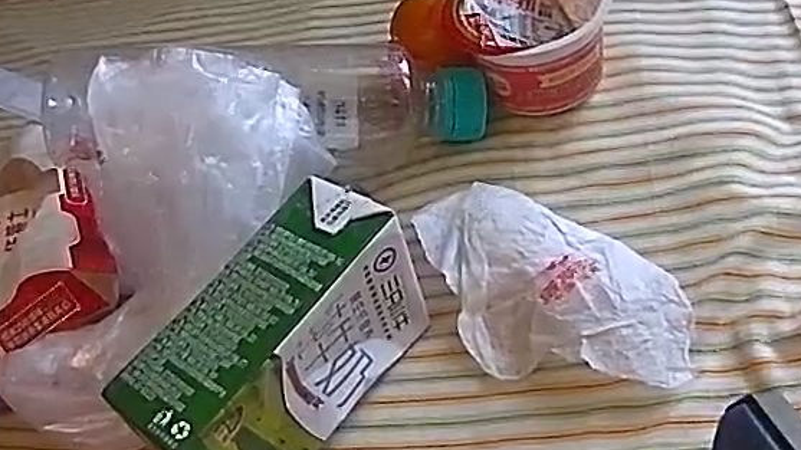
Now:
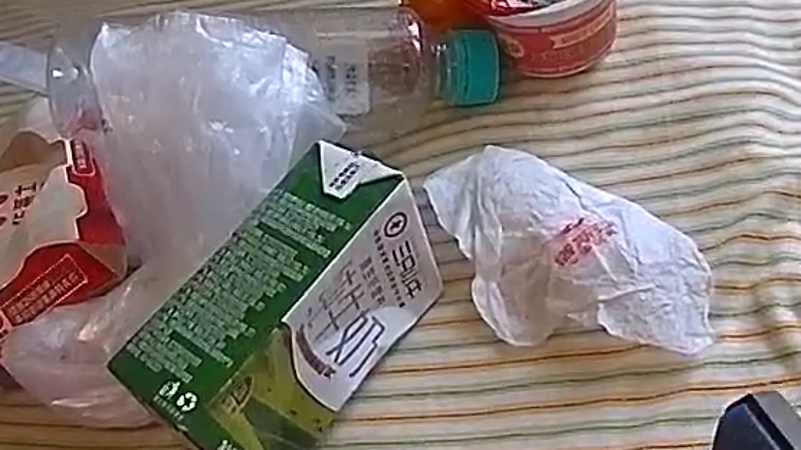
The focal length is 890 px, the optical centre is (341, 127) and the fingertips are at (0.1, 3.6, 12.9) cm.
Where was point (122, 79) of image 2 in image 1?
[117, 112]
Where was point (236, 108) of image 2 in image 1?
[230, 143]
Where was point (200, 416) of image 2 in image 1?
[193, 444]
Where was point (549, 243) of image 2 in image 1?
[534, 278]
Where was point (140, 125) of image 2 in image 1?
[134, 157]
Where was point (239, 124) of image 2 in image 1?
[232, 158]
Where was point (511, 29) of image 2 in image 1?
[499, 68]
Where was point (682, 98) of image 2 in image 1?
[665, 137]
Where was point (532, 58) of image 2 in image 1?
[519, 96]
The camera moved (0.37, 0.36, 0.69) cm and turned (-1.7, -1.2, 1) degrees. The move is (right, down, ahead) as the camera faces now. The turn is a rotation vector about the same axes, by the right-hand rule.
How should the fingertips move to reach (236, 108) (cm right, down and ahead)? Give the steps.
Match in image 1: (230, 143)
Lens distortion: small
With the camera's turn undone = (230, 143) rotated by (1.7, 1.2, -1) degrees = (249, 118)
Disparity in x = 249 - 236 = 13 px
Pixels from centre = 249 - 341 = -92 px
Depth = (focal length * move right - pixels from centre * move ahead) / disparity = (890 * 0.37 - (-92) * 0.69) / 13 = (329.3 - (-63.48)) / 13 = 392.78 / 13 = 30.2 cm
Right of the camera = (x - centre x) * depth / focal length = (236 - 341) * 30.2 / 890 = -3.6 cm
Down from the camera = (y - centre y) * depth / focal length = (108 - 127) * 30.2 / 890 = -0.6 cm
Offset = (right, down, depth) - fingertips = (-3.6, -0.6, 30.2) - (0.1, 3.6, 12.9) = (-3.7, -4.2, 17.3) cm
Would closing now pinch that exact spot? no
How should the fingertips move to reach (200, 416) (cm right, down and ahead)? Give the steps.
Match in image 1: (193, 444)
Lens distortion: too large to triangulate
Depth ≈ 24.1 cm
Right of the camera ≈ -4.0 cm
Down from the camera ≈ 8.2 cm
Offset = (right, down, depth) - fingertips = (-4.0, 8.2, 24.1) - (0.1, 3.6, 12.9) = (-4.1, 4.6, 11.2) cm
Would closing now pinch that exact spot? no
